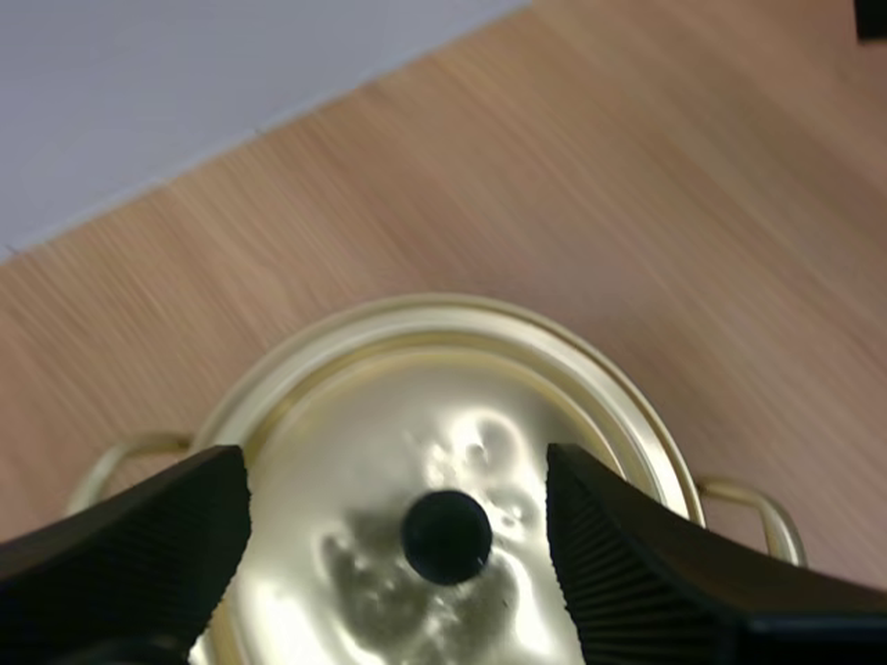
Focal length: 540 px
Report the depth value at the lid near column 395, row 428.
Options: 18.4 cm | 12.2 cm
18.4 cm
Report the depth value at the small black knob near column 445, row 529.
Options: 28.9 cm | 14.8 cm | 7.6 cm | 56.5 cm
14.8 cm
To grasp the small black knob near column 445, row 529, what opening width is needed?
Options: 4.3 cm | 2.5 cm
2.5 cm
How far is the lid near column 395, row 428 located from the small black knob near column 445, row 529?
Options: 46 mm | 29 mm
46 mm
